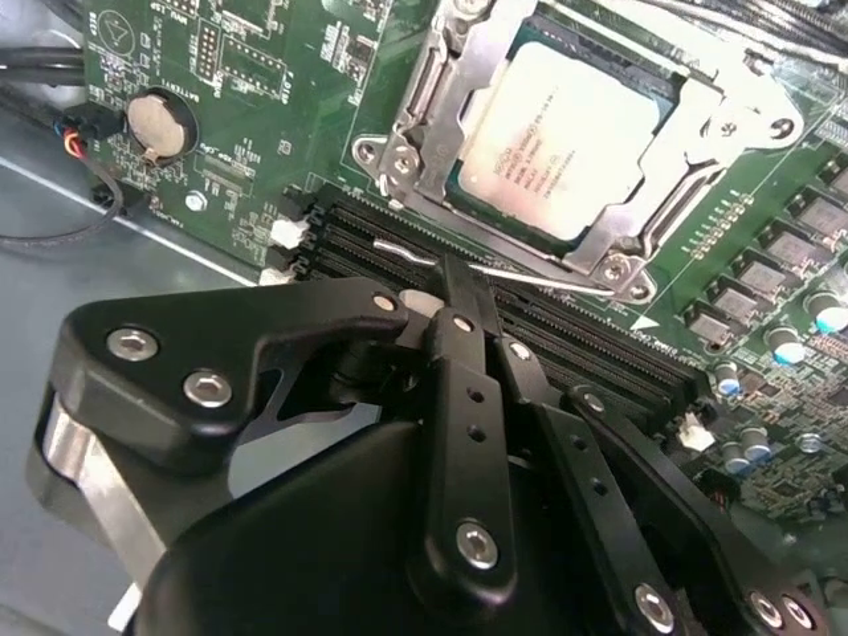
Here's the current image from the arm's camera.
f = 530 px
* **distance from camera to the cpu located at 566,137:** 14 centimeters
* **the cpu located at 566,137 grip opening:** 4 centimeters
